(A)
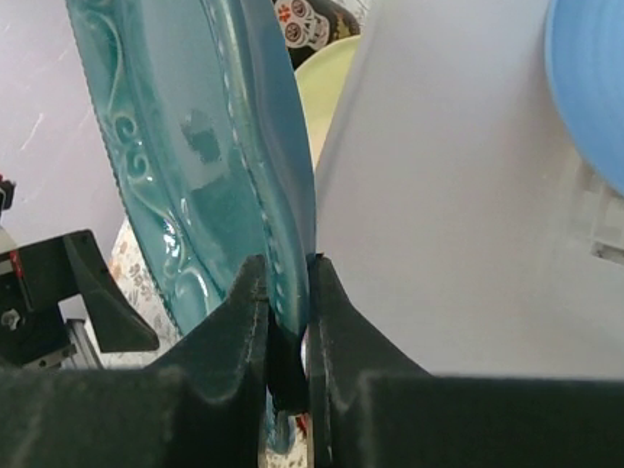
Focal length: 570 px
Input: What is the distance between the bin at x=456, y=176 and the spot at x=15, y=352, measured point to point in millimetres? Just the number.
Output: 343
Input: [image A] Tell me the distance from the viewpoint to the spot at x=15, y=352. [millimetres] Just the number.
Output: 416
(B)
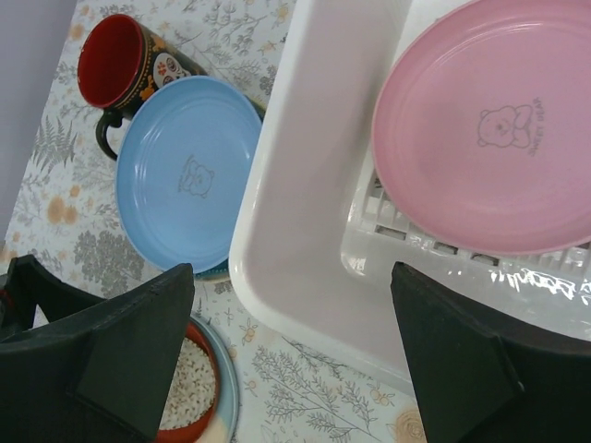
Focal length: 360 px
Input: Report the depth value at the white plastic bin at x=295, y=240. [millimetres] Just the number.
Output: 279
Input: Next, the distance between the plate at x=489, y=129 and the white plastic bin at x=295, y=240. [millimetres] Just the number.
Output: 174
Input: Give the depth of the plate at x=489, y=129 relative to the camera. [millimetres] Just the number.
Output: 281
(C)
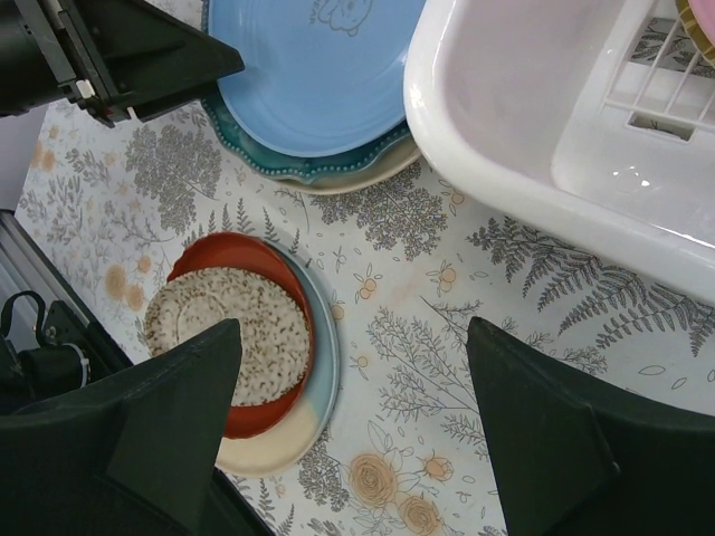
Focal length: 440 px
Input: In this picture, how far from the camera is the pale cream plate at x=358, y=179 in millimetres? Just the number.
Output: 277
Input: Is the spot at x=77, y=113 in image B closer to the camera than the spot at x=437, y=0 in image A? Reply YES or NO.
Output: NO
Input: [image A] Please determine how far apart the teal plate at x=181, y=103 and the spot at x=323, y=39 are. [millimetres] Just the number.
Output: 292
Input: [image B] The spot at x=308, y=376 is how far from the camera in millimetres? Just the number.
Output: 382
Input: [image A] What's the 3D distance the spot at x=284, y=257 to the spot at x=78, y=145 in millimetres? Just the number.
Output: 742
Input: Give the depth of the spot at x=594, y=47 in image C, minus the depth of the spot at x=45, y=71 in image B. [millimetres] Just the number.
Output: -409
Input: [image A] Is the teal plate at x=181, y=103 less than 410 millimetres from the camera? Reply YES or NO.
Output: YES
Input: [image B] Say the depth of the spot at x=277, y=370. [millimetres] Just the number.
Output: 398
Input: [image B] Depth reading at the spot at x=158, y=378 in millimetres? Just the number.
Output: 111
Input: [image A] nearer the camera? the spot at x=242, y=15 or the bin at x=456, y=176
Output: spot at x=242, y=15
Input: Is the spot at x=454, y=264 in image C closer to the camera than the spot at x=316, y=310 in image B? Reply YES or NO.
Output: NO
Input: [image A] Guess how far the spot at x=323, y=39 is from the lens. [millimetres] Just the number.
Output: 465
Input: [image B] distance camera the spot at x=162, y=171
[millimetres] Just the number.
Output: 403
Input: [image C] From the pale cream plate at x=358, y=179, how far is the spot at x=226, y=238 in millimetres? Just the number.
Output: 149
